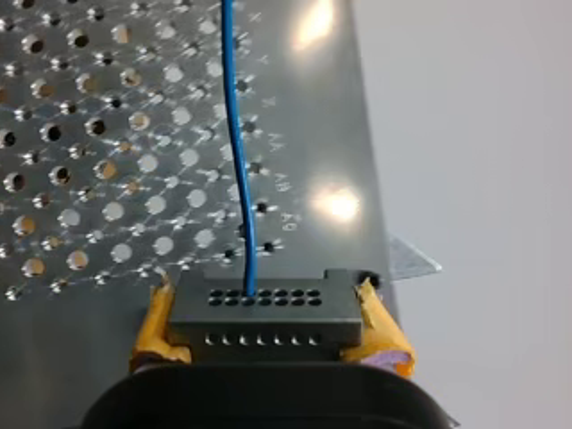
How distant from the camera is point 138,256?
0.25 meters

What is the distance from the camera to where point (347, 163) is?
0.890 feet

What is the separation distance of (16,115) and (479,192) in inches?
9.60

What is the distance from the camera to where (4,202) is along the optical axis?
0.24 metres

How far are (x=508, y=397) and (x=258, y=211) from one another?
192 mm

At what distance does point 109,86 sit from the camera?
0.25 m

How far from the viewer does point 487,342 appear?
31.6cm

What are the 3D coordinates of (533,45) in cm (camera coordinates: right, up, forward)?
(14.1, 9.6, 32.0)

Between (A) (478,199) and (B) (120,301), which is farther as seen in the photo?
(A) (478,199)

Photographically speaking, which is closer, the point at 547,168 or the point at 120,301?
the point at 120,301

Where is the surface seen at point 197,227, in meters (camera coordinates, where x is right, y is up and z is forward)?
(-0.043, -0.006, 0.257)

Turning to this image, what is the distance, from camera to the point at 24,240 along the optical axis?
0.791 ft

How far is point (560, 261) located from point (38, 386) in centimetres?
29.5

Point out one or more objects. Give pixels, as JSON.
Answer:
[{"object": "connector", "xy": [265, 308]}]

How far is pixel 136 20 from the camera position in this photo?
0.25 meters

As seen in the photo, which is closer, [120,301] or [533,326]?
[120,301]

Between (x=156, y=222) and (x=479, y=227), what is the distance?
18.1 centimetres

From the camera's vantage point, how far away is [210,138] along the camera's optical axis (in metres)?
0.26
